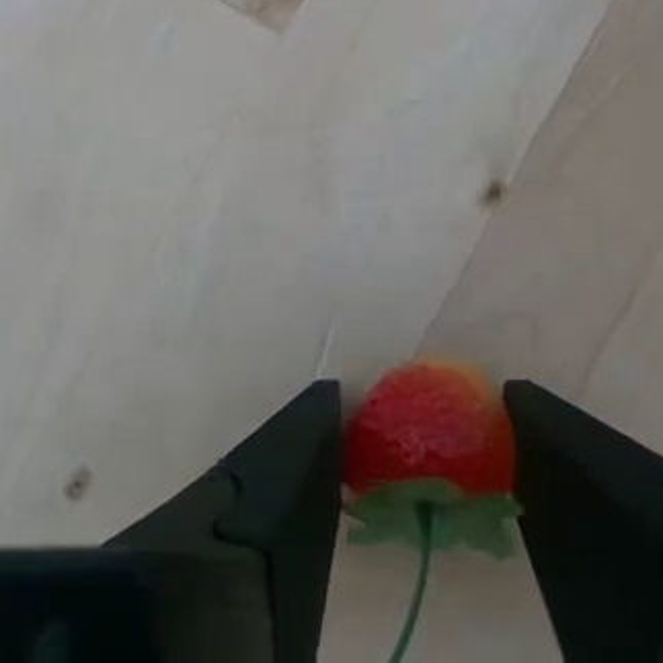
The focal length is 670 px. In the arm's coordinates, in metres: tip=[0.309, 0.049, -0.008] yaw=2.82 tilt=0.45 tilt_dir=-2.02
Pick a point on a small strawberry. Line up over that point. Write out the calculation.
Small strawberry: at (427, 436)
Where the gripper would land: (428, 415)
Error right in the picture ≈ -0.003 m
Error up in the picture ≈ -0.001 m
Picture right, in the arm's axes = (cos(yaw), sin(yaw)) = (cos(2.82), sin(2.82)) = (-0.949, 0.316)
Picture up, in the arm's axes = (-sin(yaw), cos(yaw)) = (-0.316, -0.949)
Move = error right × picture right + error up × picture up = -0.003 × (-0.949, 0.316) + (-0.001) × (-0.316, -0.949) = (0.003, 0.000) m
Goal = tip + move = (0.309, 0.049) + (0.003, 0.000) = (0.312, 0.049) m
Distance to move = √(0.003² + 0.000²) = 0.003 m
Lined up before the move (within 0.02 m)? 0.003 < 0.02, so yes
